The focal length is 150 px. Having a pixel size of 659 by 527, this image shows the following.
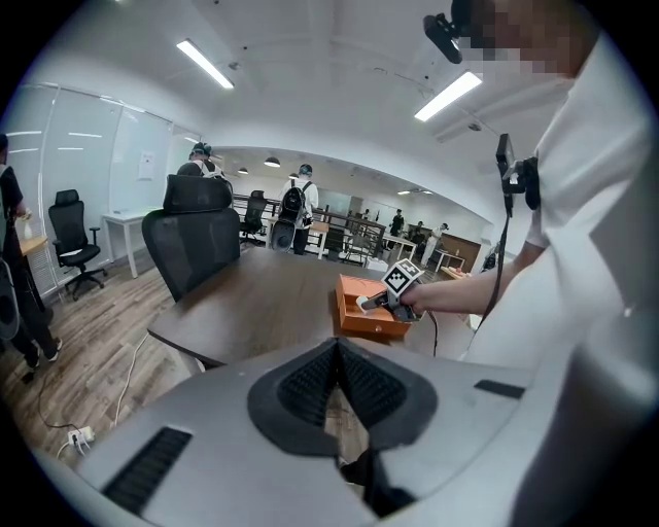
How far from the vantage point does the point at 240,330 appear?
36.3cm

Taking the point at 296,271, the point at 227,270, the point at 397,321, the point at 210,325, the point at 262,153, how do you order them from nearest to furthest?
the point at 210,325 < the point at 397,321 < the point at 227,270 < the point at 296,271 < the point at 262,153

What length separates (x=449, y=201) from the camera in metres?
3.231

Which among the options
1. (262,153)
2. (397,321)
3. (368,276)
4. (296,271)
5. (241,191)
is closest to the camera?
(397,321)

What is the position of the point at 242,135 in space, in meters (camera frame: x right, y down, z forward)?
(-1.924, -2.797, 2.545)

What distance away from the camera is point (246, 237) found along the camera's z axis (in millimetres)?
2986

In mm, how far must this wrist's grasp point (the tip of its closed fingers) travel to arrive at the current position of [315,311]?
435

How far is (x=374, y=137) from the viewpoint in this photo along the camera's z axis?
2605 millimetres

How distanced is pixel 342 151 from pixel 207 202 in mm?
3046

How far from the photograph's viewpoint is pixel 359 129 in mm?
2534

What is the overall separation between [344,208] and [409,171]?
6.909 ft

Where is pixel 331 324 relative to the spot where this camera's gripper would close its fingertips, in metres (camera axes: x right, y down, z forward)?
(-0.007, 0.145, 0.370)

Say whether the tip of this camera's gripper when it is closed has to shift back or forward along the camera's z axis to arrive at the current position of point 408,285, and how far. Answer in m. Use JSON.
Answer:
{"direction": "forward", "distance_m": 0.256}

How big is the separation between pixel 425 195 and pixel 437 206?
0.571m

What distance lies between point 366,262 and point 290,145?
288.4 cm

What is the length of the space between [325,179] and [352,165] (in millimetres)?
1455

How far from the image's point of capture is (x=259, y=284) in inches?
23.36

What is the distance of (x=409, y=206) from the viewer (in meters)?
4.383

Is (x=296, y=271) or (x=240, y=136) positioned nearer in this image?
(x=296, y=271)

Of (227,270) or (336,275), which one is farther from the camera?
(336,275)

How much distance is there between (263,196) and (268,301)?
3089mm

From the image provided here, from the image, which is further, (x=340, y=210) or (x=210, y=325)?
(x=340, y=210)

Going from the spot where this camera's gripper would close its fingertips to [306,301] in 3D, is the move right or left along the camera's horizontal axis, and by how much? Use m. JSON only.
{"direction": "left", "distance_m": 0.100}

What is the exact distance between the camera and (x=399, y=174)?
2.924 metres

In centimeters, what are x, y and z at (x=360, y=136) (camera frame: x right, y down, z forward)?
(61.0, -257.6, 260.4)

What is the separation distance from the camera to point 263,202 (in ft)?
9.574

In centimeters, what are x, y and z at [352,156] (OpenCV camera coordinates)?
(44.7, -217.6, 279.7)
